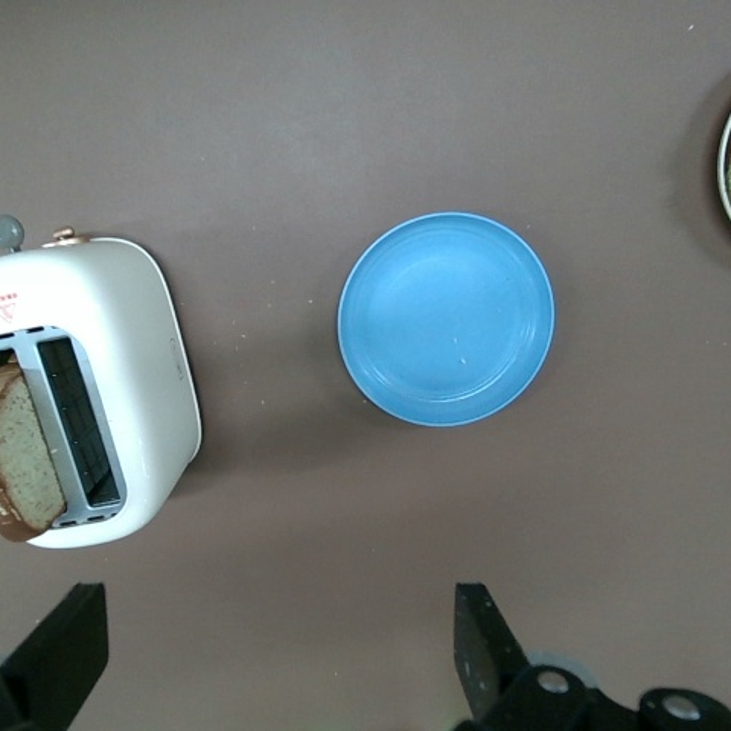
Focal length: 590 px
Does the blue plate @ (x=445, y=305) measure wider than 90 mm? yes
What horizontal direction, left or right, takes the blue plate @ (x=445, y=305) to the toaster in this picture? left
